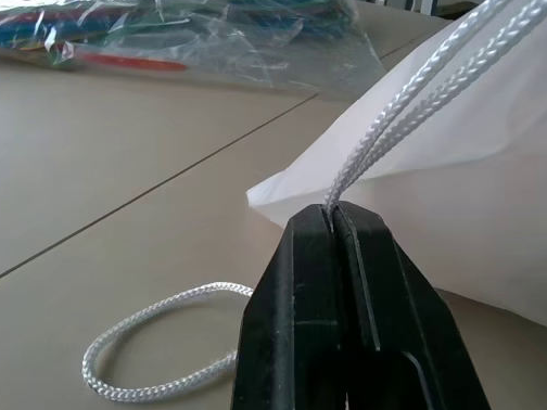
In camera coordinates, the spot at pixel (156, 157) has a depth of 223 millimeters.
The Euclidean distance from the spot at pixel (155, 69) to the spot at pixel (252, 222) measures 185 millimeters.
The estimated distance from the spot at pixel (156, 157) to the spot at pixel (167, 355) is 118 millimeters.
